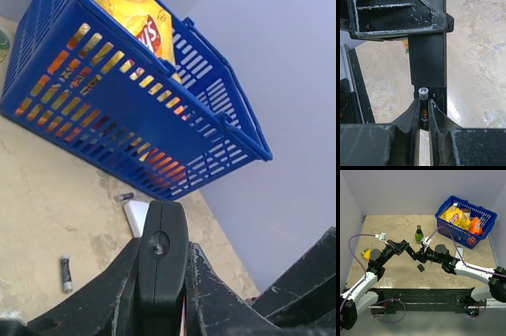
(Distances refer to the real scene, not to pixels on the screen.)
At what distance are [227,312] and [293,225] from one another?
0.748 metres

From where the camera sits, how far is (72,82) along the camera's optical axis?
49.7 centimetres

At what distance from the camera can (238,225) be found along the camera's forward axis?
0.840 meters

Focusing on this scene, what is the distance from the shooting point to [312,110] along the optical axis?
2.488 ft

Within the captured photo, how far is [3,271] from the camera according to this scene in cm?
38.6

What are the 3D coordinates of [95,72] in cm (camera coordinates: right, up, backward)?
(-8.7, 11.4, -47.3)

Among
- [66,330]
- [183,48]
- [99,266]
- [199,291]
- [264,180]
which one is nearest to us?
[66,330]

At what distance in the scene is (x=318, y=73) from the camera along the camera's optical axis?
75.3cm

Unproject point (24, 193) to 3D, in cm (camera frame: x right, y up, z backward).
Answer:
(-17.1, -3.2, -46.6)

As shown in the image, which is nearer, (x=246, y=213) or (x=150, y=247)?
(x=150, y=247)

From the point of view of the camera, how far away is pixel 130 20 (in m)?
0.499

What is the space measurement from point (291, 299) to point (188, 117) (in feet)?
1.226

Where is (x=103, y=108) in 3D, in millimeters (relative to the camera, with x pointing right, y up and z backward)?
(-84, 78, -516)

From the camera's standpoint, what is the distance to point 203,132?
22.15 inches

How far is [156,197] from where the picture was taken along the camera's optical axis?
0.679 metres

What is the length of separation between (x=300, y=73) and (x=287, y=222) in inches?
12.01

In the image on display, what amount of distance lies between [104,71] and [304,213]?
0.506 meters

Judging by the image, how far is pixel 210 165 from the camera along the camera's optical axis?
64.7 cm

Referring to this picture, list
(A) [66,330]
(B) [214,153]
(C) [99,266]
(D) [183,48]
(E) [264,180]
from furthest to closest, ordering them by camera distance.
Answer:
(E) [264,180], (D) [183,48], (B) [214,153], (C) [99,266], (A) [66,330]

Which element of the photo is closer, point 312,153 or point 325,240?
point 325,240

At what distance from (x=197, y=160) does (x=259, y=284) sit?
0.363 metres

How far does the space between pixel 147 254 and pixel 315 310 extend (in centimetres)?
13.6

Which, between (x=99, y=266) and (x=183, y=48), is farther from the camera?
(x=183, y=48)
